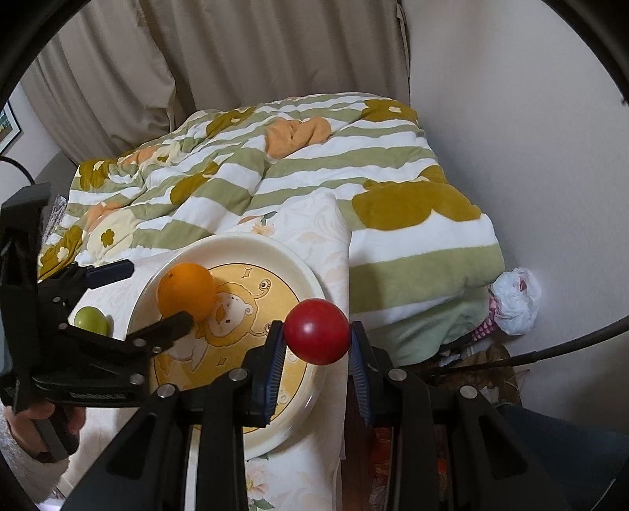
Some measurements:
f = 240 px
[INFO] required jaw opening for the small red fruit near (x=315, y=327) (inches): 1.3
[INFO] the small red fruit near (x=315, y=327) depth value (inches): 4.1
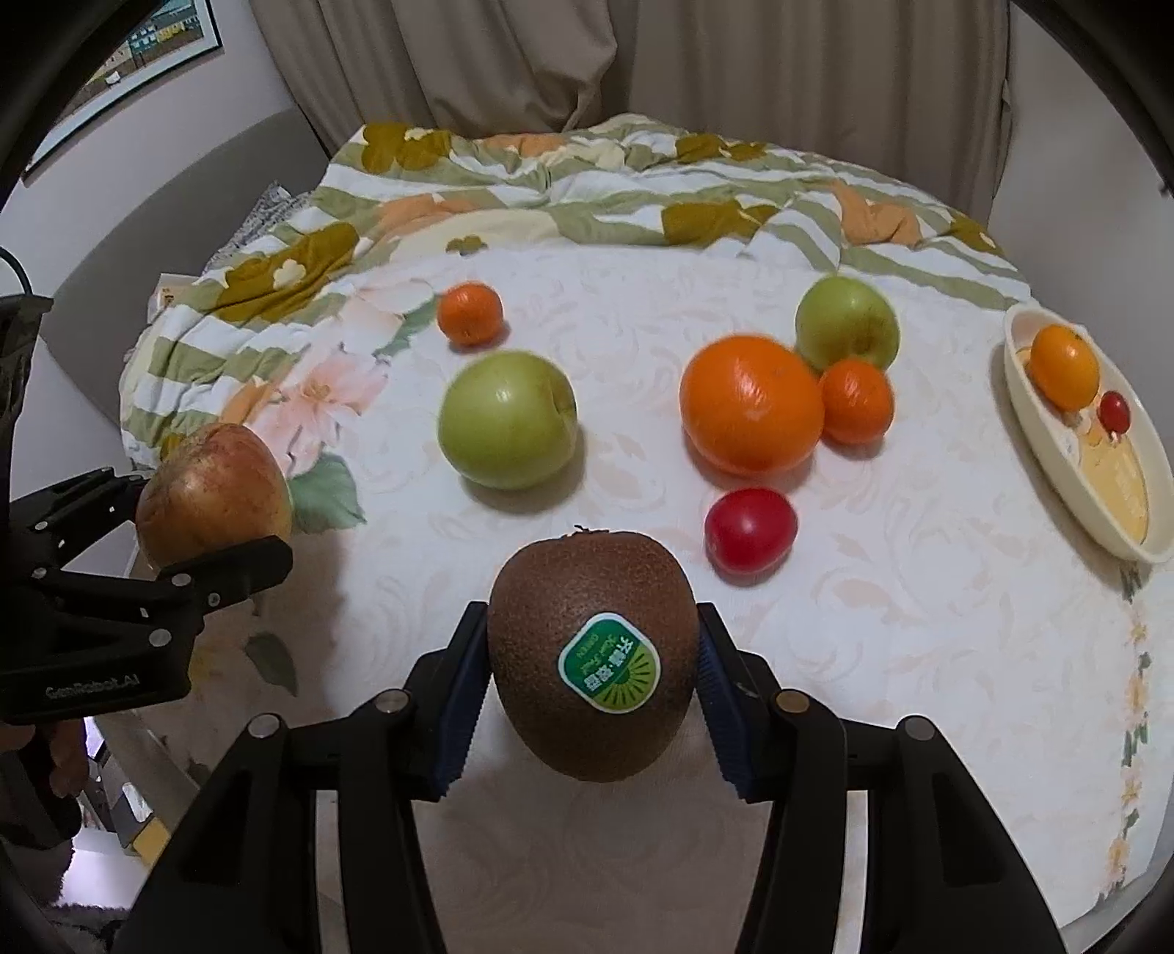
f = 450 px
[INFO] required jaw opening for the apple near (x=507, y=428) (inches): 2.0
[INFO] the apple near (x=507, y=428) depth value (inches): 5.9
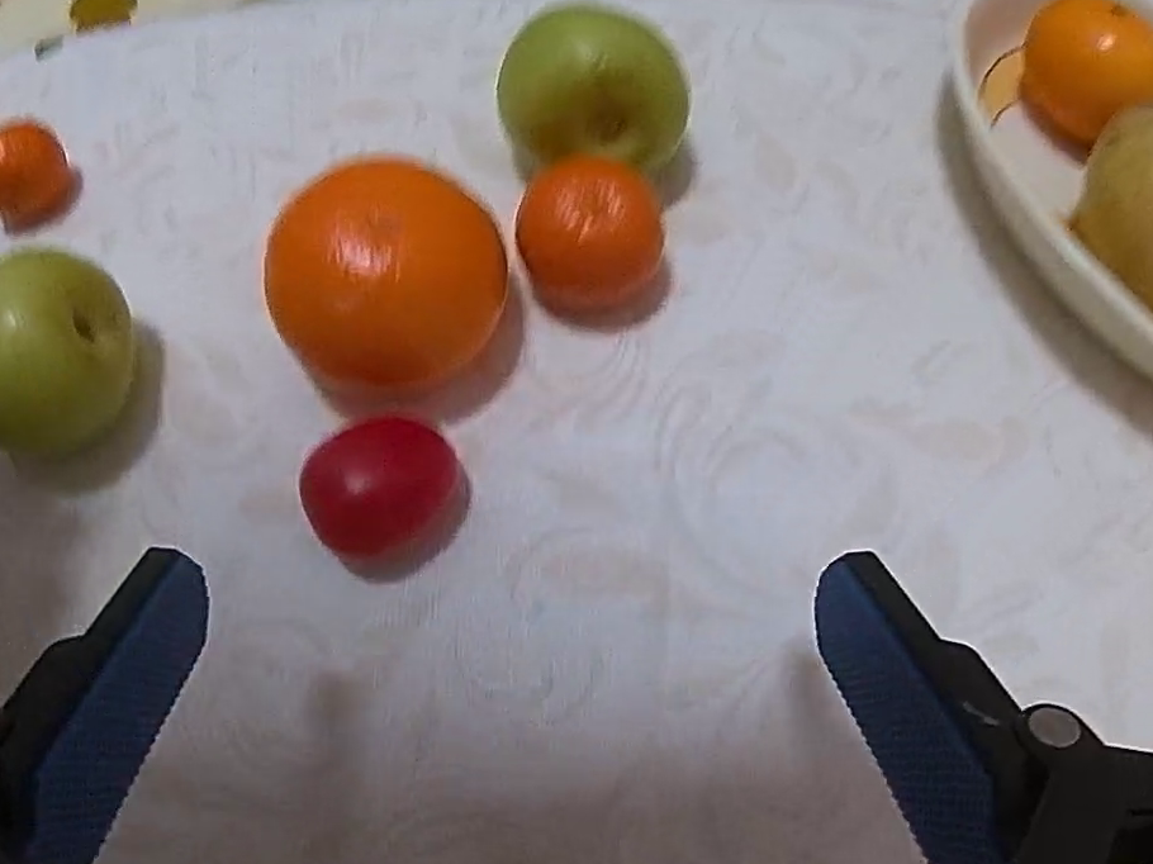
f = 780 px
[INFO] required jaw opening for the cherry tomato near (x=380, y=479) (inches): 1.4
[INFO] the cherry tomato near (x=380, y=479) depth value (inches): 6.2
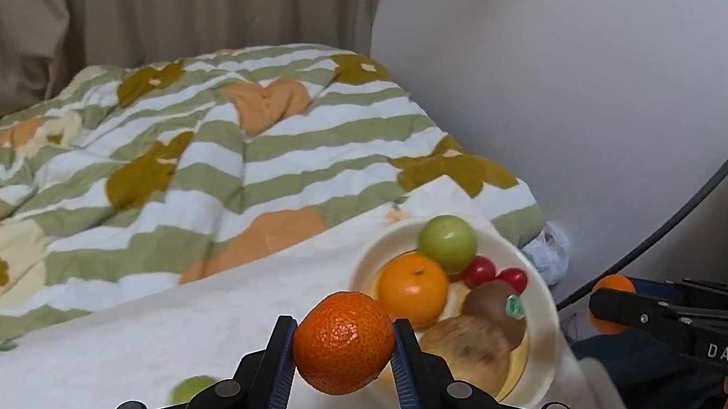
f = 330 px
[INFO] required jaw opening for the tangerine near (x=345, y=341) (inches): 1.3
[INFO] the tangerine near (x=345, y=341) depth value (inches): 3.7
